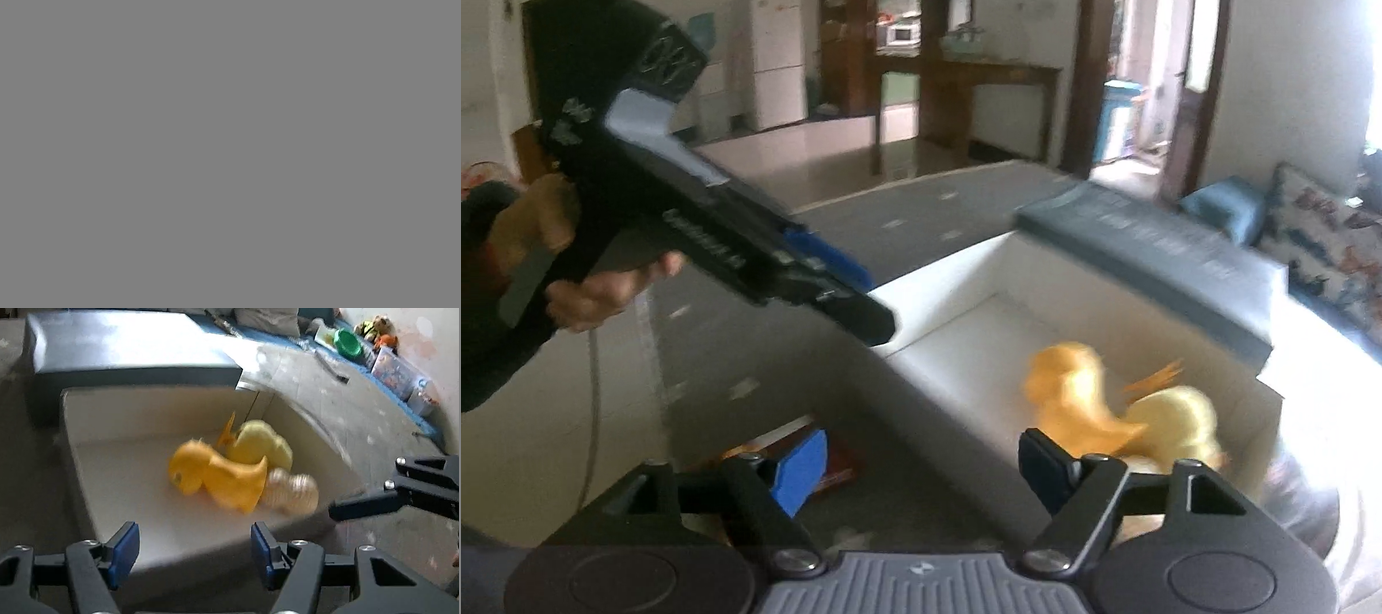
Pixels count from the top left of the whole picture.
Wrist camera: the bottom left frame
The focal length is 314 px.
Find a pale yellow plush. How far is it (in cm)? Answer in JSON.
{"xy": [260, 448], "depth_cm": 34.6}
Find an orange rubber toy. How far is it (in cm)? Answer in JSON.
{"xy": [214, 477], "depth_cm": 30.3}
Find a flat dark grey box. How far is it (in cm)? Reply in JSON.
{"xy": [122, 351], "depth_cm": 37.4}
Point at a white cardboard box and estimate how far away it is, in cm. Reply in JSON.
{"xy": [105, 418], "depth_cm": 32.4}
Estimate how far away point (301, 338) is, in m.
2.309
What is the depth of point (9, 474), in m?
0.277
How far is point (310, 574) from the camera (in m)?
0.080
